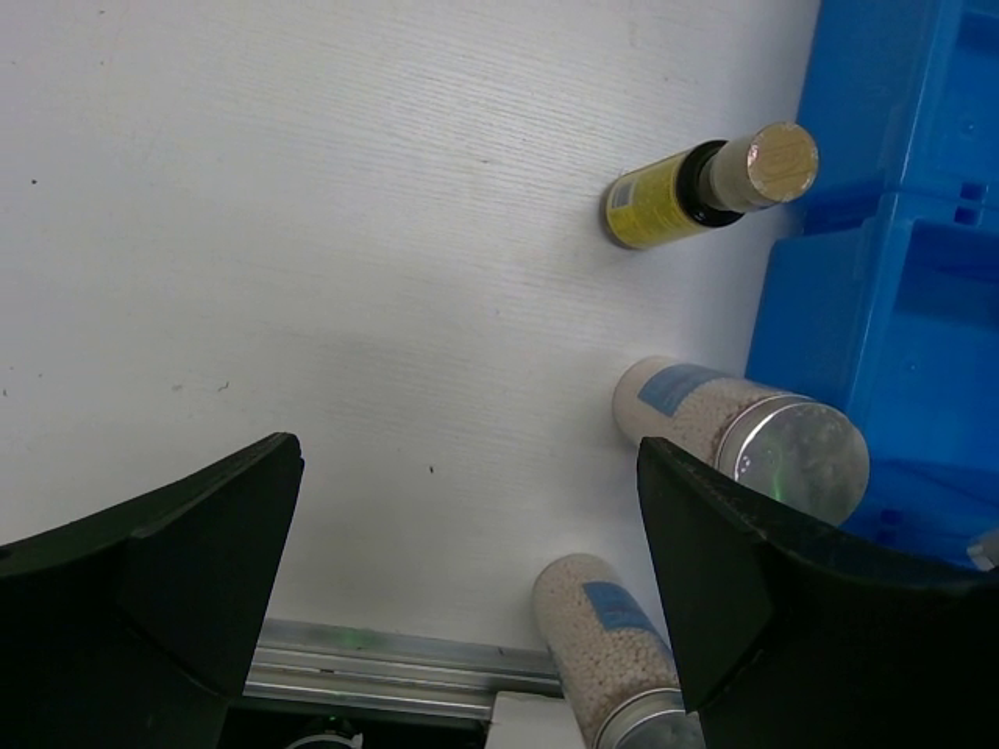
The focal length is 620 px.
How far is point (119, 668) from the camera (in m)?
0.079
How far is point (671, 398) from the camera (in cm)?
30.3
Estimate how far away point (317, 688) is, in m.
0.391
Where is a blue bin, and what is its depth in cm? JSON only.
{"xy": [899, 102], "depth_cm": 27.3}
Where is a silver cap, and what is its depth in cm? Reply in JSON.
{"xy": [789, 448], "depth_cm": 23.5}
